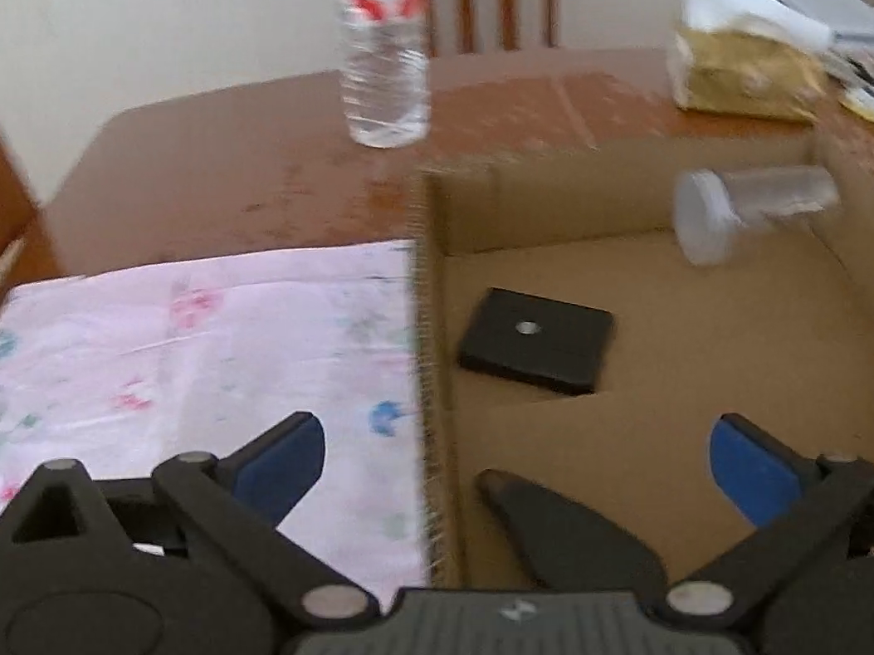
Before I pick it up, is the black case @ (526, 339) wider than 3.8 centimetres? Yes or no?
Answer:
Yes.
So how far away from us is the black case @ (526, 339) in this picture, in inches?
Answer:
Somewhere near 11.5 inches.
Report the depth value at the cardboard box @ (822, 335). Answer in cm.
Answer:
About 30.4 centimetres.
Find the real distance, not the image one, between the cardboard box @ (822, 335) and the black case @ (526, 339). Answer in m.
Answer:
I get 0.160 metres.
